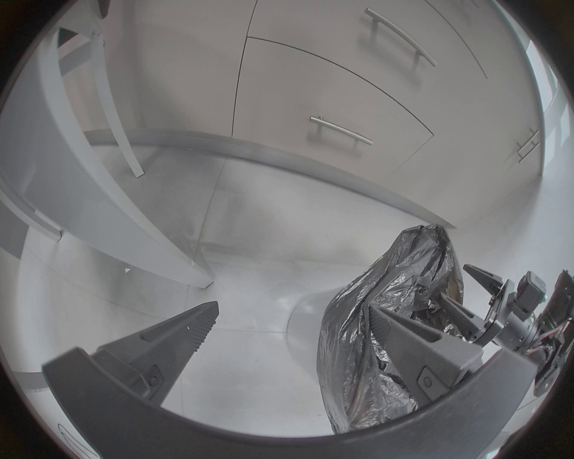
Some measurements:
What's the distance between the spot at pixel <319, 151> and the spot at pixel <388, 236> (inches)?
16.6 in
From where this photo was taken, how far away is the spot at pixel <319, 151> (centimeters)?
Estimated at 36.5 cm.
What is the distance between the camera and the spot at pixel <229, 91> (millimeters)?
It's about 232 mm away.
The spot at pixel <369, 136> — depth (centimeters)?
Maybe 30.9 cm.
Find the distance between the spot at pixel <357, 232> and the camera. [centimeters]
It's 48.6 cm away.
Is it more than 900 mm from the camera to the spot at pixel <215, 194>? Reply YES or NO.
NO
